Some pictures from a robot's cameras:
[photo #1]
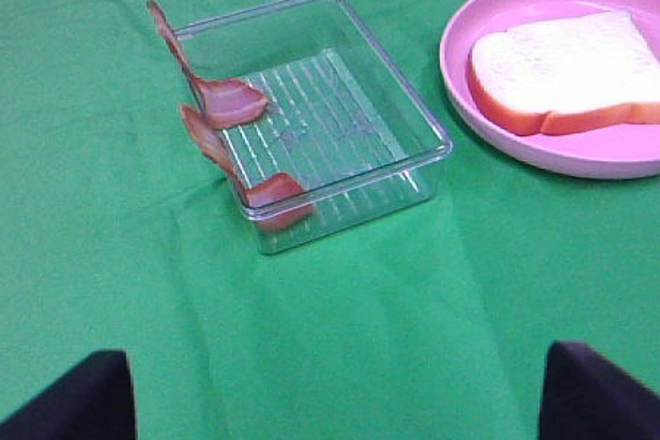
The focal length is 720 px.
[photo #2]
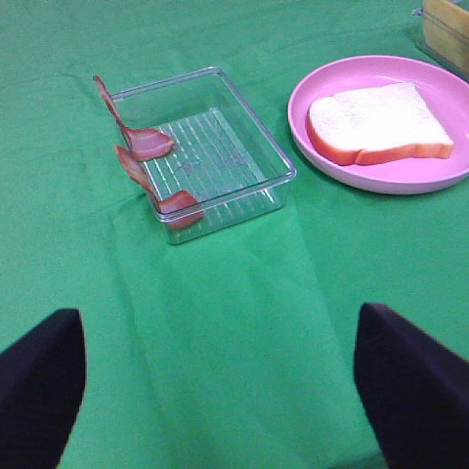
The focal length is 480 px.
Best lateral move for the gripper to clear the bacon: right.
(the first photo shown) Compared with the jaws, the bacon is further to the left in the image.
